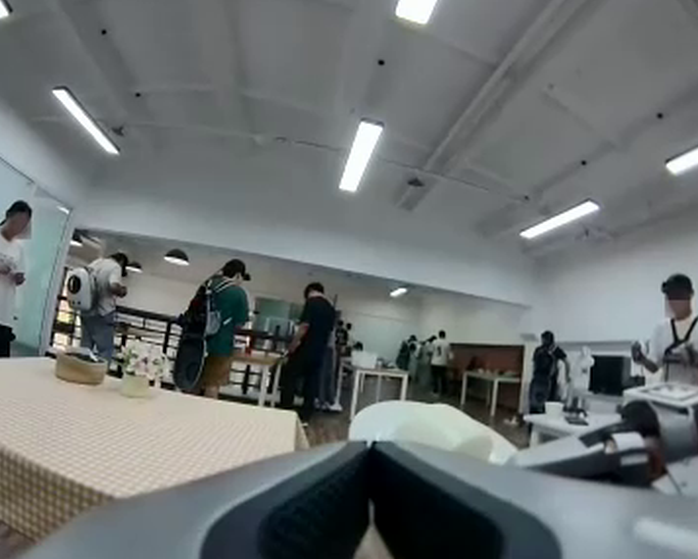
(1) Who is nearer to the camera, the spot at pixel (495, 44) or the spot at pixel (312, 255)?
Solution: Out of the spot at pixel (495, 44) and the spot at pixel (312, 255), closest to the camera is the spot at pixel (495, 44).
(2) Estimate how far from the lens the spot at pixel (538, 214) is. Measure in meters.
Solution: As far as I can tell, the spot at pixel (538, 214) is 4.0 m from the camera.
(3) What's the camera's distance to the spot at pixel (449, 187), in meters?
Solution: Along the camera's viewing axis, the spot at pixel (449, 187) is 4.2 m out.
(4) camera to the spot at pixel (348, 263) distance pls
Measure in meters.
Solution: Seen from the camera, the spot at pixel (348, 263) lies at a depth of 4.4 m.
